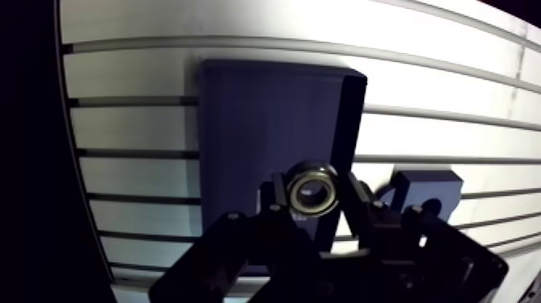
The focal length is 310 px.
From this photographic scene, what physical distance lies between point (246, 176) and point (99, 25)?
0.185m

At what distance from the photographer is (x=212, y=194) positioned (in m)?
0.279

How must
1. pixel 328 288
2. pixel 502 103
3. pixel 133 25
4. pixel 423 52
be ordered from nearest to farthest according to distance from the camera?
pixel 328 288, pixel 133 25, pixel 423 52, pixel 502 103

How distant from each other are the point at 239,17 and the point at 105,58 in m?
0.116

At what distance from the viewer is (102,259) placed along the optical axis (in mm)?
318

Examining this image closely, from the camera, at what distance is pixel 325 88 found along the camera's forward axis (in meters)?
0.245

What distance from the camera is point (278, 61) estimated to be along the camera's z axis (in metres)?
0.237

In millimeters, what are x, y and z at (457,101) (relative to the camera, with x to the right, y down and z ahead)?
(201, -53, 263)

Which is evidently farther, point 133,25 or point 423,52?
point 423,52

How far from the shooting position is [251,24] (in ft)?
0.736

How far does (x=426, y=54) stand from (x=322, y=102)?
11.1cm

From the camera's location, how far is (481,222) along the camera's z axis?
348mm

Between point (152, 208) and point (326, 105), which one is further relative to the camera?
point (152, 208)

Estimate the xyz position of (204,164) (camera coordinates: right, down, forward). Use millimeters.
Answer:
(-45, 8, 254)

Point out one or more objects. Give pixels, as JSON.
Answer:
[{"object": "metal ring bearing", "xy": [312, 187]}]

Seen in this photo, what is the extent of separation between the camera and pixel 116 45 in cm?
22.9

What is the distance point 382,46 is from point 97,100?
0.253 meters

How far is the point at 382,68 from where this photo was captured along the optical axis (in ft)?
0.806
